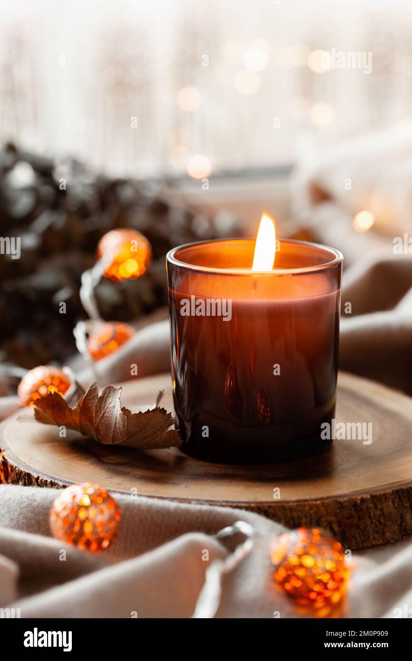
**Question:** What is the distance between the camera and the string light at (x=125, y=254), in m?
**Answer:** In camera coordinates, the string light at (x=125, y=254) has a depth of 0.654 m.

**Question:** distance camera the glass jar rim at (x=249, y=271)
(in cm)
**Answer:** The camera is separated from the glass jar rim at (x=249, y=271) by 47.4 cm.

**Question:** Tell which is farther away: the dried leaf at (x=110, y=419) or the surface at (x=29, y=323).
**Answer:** Of the dried leaf at (x=110, y=419) and the surface at (x=29, y=323), the one with the larger depth is the surface at (x=29, y=323).

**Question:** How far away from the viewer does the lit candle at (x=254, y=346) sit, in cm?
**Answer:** From the viewpoint of this photo, the lit candle at (x=254, y=346) is 48.2 cm away.

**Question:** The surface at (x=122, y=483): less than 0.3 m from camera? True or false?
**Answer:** false

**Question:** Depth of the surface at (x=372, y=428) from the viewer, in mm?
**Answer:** The surface at (x=372, y=428) has a depth from the camera of 537 mm.

